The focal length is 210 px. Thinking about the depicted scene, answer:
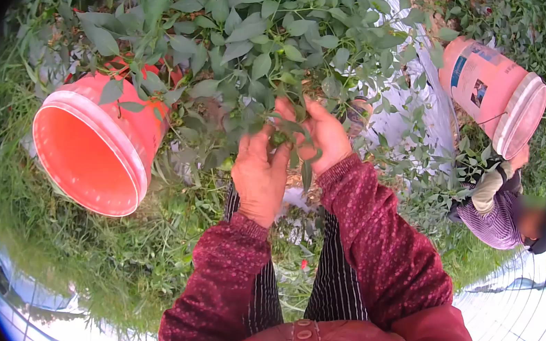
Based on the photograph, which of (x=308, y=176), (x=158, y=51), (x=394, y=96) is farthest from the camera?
(x=394, y=96)

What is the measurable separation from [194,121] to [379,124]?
0.58 meters

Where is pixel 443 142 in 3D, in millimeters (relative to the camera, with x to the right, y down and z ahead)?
(727, -126, 693)

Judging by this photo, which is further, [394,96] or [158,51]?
[394,96]

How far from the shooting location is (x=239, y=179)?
28.0 cm

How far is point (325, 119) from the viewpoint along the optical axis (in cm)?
27.3

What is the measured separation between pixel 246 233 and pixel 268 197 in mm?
55

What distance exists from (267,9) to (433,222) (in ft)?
3.77

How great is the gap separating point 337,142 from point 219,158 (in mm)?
190

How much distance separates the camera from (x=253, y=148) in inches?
10.68

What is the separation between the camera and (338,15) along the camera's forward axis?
0.21m

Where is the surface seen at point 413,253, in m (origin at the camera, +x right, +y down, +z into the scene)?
(0.161, 0.097, 0.194)

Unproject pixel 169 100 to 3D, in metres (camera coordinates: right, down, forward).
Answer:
(-0.149, -0.100, 0.268)

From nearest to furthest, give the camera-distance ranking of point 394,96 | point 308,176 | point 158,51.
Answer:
point 158,51 → point 308,176 → point 394,96

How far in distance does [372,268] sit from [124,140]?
40.9 centimetres

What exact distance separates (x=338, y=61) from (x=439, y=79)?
62.7 centimetres

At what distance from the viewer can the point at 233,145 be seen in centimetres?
33.0

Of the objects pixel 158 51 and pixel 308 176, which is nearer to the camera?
pixel 158 51

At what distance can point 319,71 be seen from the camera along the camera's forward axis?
334mm

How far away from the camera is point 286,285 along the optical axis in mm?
1495

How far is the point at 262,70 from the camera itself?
0.807ft

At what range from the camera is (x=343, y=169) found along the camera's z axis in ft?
0.87
